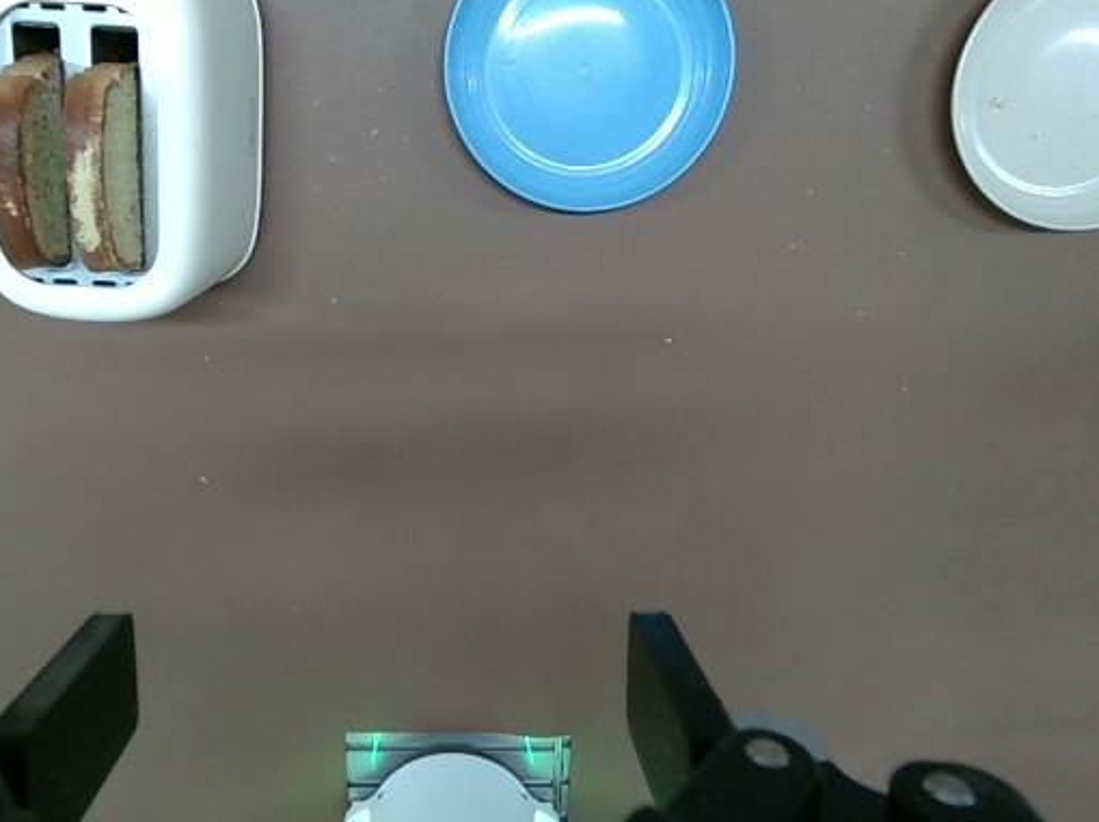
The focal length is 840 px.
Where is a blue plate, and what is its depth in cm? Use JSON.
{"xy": [590, 50], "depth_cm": 58.5}
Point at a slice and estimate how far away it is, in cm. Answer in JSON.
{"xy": [100, 98], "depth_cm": 39.9}
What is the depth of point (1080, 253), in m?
0.624
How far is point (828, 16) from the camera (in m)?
0.586
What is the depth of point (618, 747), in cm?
72.5
